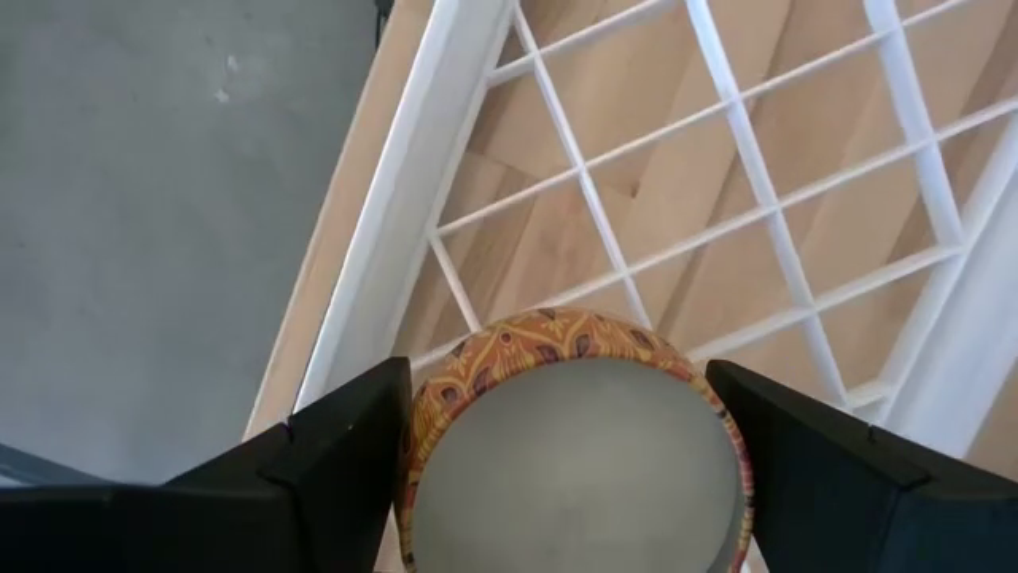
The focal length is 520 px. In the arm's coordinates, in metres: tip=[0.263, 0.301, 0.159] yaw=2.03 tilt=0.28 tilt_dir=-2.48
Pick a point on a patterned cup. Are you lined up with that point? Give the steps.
Patterned cup: pixel (576, 446)
Where the gripper would land: (561, 381)
Error right in the picture ~ 0.002 m
Error up in the picture ~ -0.001 m
Picture right, in the arm's axes = (cos(yaw), sin(yaw)) = (cos(2.03), sin(2.03)) = (-0.443, 0.896)
Picture up, in the arm's axes = (-sin(yaw), cos(yaw)) = (-0.896, -0.443)
Move = error right * picture right + error up * picture up = 0.002 * (-0.443, 0.896) + (-0.001) * (-0.896, -0.443) = (0.000, 0.002) m
New position = tip + move = (0.263, 0.301) + (0.000, 0.002) = (0.263, 0.303) m
Distance to move = sqrt(0.000**2 + 0.002**2) = 0.002 m
Lined up (within 0.02 m)? 0.002 < 0.02, so yes
